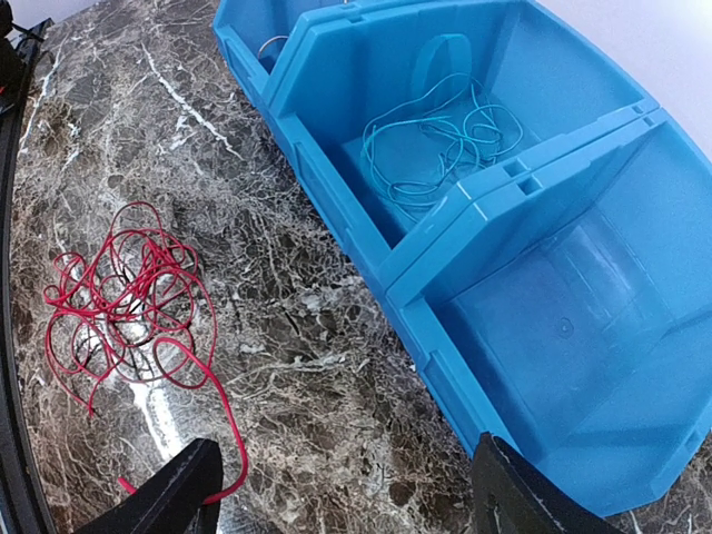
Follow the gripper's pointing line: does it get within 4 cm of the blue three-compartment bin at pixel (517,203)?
No
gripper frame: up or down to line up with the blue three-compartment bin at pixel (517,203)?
Up
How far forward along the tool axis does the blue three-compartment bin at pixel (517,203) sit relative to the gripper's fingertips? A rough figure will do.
8 cm
